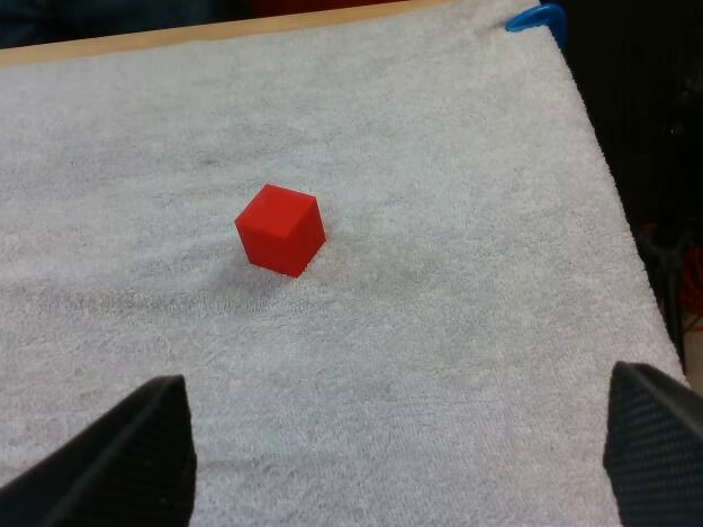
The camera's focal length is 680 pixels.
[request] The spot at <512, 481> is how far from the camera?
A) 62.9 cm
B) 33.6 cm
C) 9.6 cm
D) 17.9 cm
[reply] B
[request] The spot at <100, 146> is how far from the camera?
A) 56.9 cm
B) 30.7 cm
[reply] A
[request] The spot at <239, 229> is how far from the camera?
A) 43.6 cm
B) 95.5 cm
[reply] A
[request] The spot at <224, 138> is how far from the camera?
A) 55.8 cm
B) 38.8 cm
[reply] A
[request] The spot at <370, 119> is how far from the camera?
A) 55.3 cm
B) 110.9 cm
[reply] A
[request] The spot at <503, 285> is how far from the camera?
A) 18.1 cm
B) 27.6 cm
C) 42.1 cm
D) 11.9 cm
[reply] C
